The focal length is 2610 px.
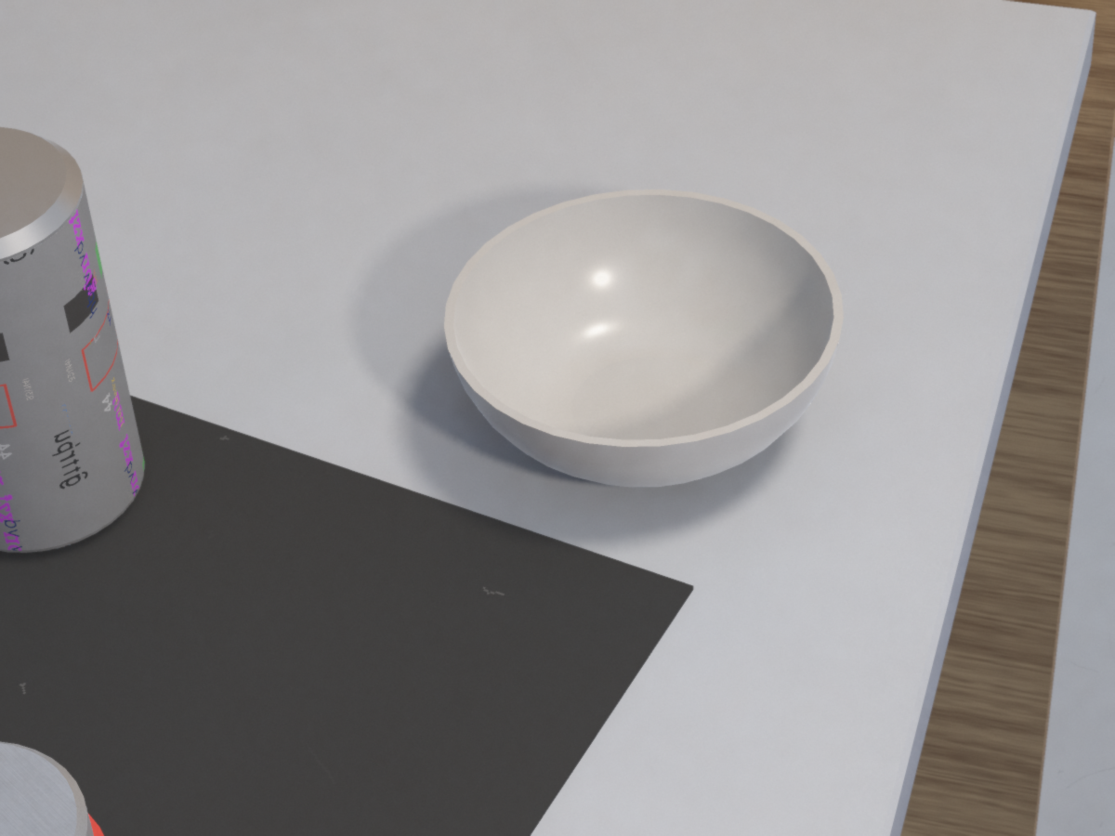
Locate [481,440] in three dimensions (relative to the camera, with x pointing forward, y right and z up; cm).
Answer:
(84.8, -2.5, -0.7)

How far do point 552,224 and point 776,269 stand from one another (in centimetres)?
7.6

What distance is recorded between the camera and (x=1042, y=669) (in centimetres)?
129.0

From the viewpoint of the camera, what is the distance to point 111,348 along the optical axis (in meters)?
0.793

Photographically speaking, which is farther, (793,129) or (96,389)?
(793,129)

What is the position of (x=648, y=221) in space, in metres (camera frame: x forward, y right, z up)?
(0.872, 0.030, 0.066)

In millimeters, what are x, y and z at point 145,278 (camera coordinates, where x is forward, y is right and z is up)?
(919, -145, 49)

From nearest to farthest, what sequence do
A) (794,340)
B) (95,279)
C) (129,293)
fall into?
1. (95,279)
2. (794,340)
3. (129,293)

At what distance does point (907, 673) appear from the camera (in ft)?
2.506

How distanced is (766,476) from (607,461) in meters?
0.068

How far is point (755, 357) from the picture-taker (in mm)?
857

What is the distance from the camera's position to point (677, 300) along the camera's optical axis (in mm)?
875

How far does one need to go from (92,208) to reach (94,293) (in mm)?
183

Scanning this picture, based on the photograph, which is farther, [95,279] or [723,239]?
[723,239]

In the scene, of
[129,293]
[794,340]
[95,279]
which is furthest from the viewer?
[129,293]

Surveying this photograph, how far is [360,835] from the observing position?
0.728 meters

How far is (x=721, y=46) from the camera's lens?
1.006 metres

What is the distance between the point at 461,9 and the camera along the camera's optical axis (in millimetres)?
1035

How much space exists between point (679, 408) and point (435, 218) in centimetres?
13.9

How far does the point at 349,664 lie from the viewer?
2.546ft

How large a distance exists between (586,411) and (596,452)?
6.9 centimetres

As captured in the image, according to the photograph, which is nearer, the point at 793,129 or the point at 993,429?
the point at 993,429

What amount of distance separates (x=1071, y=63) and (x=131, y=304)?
0.364 metres
